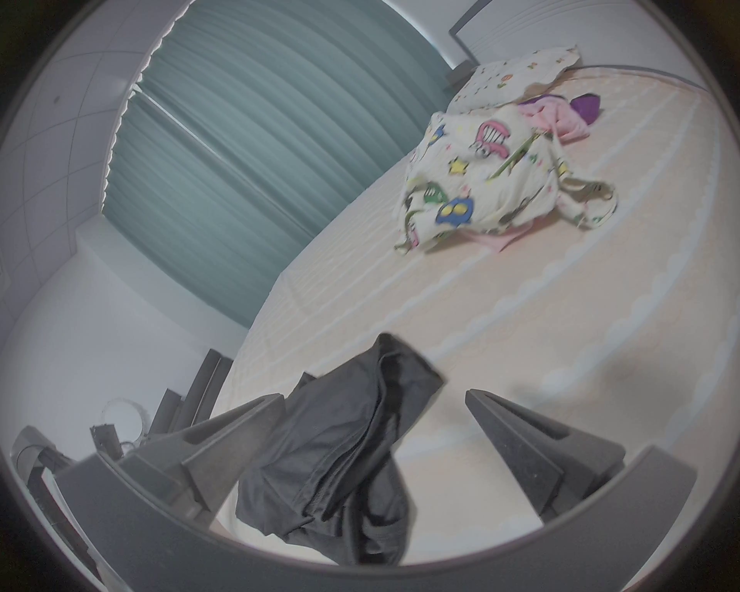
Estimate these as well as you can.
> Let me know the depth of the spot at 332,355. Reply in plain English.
Maybe 30.4 centimeters.
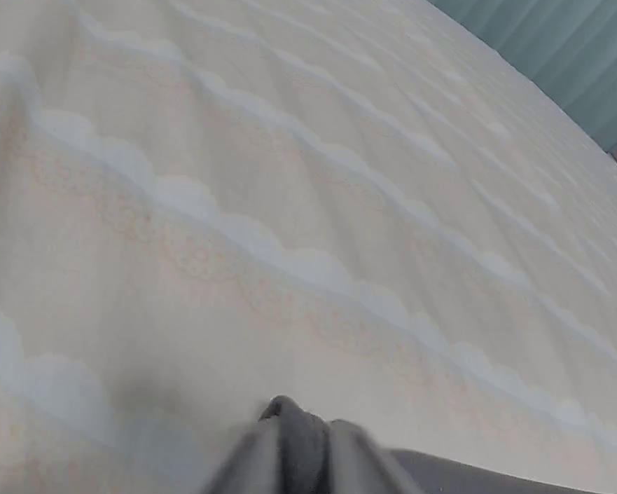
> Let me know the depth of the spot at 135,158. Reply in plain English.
Maybe 12.9 centimeters.
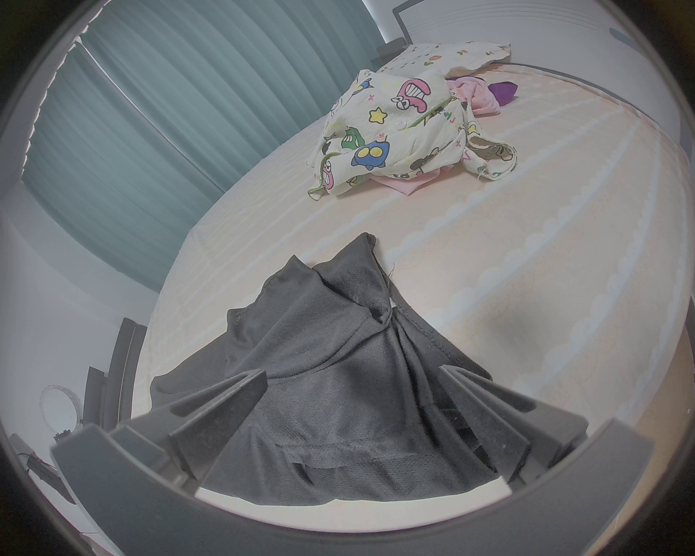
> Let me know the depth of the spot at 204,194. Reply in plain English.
Maybe 122.5 centimeters.
